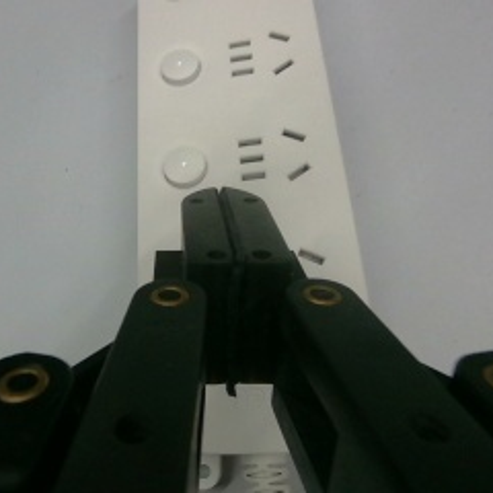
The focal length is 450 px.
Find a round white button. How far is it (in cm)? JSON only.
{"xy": [185, 165], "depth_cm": 15.7}
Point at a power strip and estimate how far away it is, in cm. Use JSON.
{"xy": [237, 118], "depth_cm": 16.0}
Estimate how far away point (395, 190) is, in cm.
17.1
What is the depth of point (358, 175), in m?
0.18
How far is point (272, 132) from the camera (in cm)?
15.5
